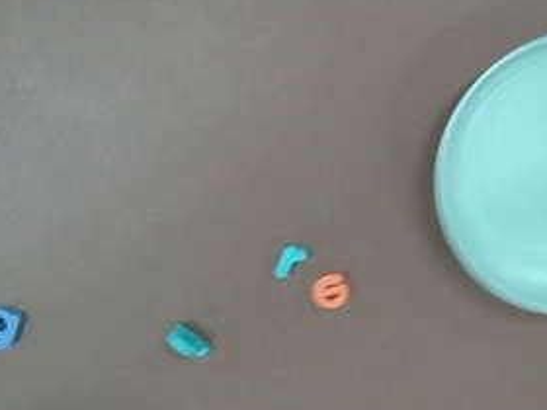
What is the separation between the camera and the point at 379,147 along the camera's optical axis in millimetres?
539

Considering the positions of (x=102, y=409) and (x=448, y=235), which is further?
(x=102, y=409)

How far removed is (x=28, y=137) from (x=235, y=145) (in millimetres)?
150

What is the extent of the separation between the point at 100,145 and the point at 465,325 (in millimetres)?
300

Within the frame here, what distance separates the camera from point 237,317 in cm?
57.9

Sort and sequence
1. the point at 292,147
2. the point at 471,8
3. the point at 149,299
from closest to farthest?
1. the point at 471,8
2. the point at 292,147
3. the point at 149,299

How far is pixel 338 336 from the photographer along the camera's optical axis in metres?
0.572

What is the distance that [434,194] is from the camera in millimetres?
541

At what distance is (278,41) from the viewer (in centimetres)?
53.4

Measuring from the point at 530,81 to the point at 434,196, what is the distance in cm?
10.6

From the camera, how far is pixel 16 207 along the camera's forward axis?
584 mm

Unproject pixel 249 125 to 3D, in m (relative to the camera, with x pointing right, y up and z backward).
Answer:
(-0.016, 0.056, -0.549)

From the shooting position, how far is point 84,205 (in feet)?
1.892

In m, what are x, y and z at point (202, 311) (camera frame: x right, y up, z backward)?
(-0.052, -0.081, -0.581)

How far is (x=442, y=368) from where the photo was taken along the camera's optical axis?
0.566 meters

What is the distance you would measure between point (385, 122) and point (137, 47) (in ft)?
0.598

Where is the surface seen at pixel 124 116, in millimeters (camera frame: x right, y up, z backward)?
(-105, 63, -559)

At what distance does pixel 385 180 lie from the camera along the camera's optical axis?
54.4 centimetres

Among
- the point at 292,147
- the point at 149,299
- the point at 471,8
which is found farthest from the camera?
the point at 149,299

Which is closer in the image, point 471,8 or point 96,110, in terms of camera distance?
point 471,8

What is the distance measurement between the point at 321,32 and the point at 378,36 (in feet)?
0.130

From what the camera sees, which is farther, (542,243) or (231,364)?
(231,364)

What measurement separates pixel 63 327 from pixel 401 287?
0.849ft
